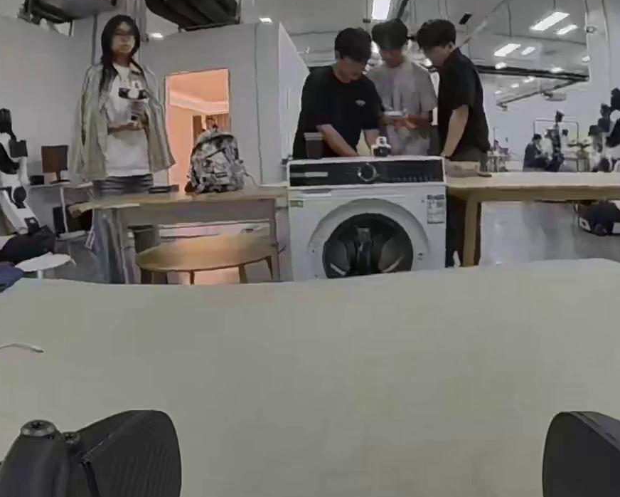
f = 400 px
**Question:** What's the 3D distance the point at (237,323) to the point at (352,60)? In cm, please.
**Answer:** ~158.6 cm

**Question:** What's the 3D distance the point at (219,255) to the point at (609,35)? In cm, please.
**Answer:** ~665.4 cm

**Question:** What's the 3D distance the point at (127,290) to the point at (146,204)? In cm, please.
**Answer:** ~71.6 cm

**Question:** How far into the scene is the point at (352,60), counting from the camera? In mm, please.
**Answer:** ~1868 mm

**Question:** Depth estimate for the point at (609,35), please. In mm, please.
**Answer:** ~4552 mm

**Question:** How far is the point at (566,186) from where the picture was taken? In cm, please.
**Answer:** ~135.6 cm

